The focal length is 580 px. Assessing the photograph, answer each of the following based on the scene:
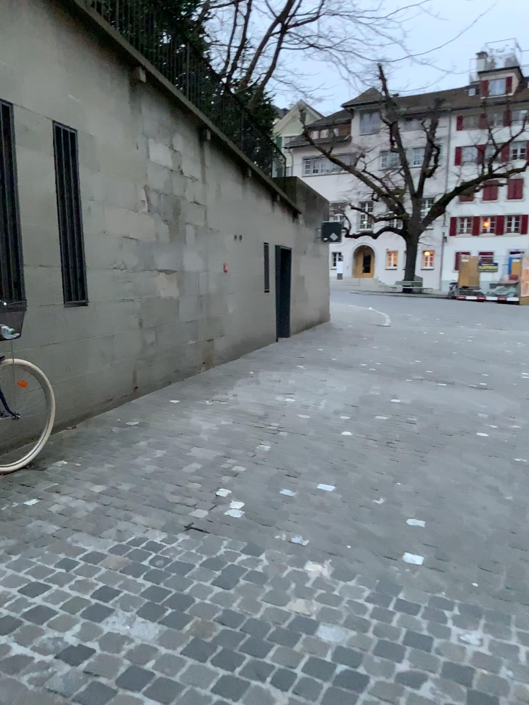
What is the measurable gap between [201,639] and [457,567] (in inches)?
50.8

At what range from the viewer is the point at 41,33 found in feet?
14.6

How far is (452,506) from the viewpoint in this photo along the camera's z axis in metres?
3.42

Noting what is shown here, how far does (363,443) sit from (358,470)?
658 millimetres

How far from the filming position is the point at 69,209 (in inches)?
187

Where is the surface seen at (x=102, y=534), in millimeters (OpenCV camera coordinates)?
(-780, 916, 2818)

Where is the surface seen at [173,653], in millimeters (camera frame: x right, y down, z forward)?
(-306, 1049, 1985)

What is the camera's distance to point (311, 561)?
268 centimetres

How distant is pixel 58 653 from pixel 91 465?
6.14 feet

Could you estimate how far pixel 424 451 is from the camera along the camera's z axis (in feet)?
14.6

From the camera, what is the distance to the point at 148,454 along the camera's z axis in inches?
159

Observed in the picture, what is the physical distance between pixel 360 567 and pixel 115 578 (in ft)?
3.56

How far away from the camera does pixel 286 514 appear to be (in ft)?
10.4

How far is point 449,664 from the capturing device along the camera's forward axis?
201 cm

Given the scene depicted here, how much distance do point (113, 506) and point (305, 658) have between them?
1.50 m

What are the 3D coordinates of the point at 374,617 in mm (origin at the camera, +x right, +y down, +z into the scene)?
(434, 1061, 2271)

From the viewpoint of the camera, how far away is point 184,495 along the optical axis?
11.0ft

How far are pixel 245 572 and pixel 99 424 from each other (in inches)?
98.0
